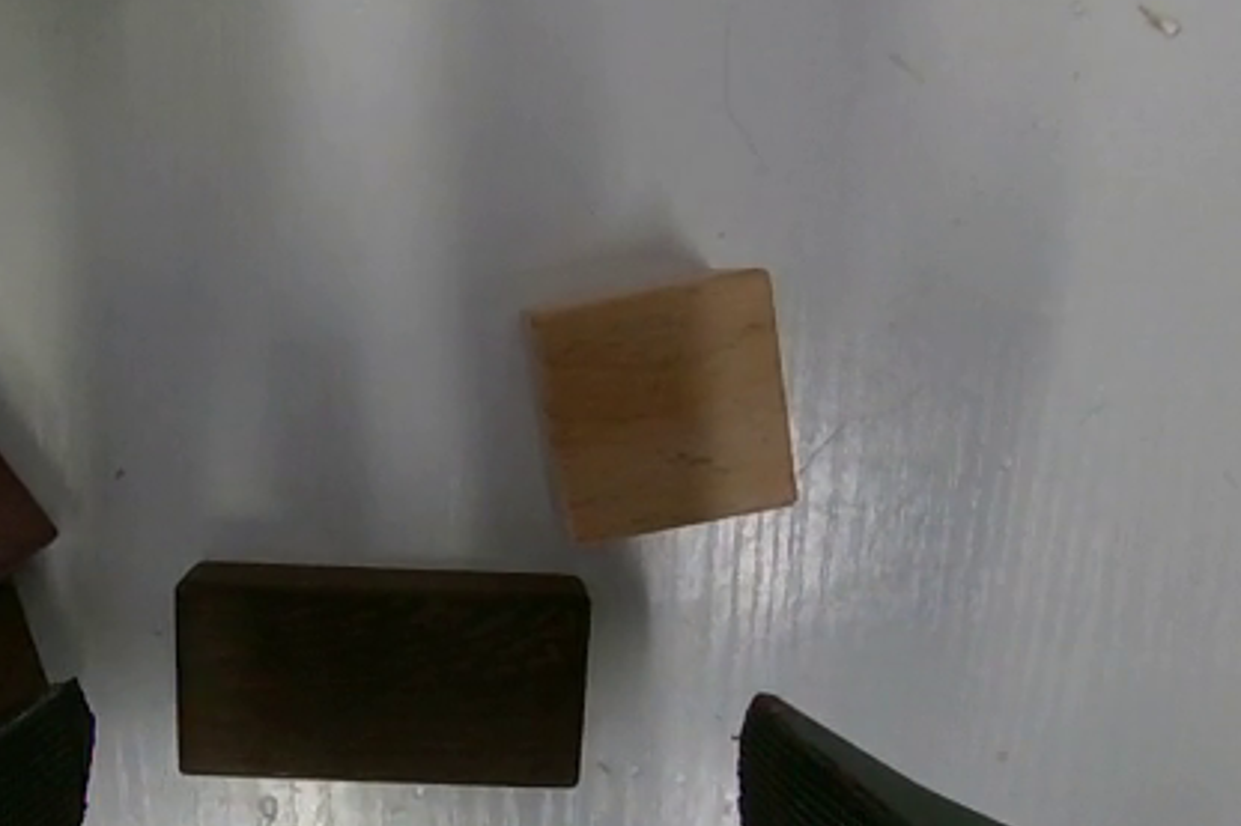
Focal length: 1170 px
Q: Camera stays still; the flat dark brown block near (x=377, y=672) moves. Right or left to be horizontally centred?
A: right
Q: To put the flat dark brown block near (x=377, y=672) where the tan block near (x=663, y=407) is, should it go right or left in the photo?
A: right
Q: To put the tan block near (x=663, y=407) at the flat dark brown block near (x=377, y=672), which way in the frame must it move? Answer with up or down.
A: down
Q: Is the tan block near (x=663, y=407) narrow enough for fingers limited to a 1 cm opening?
A: no
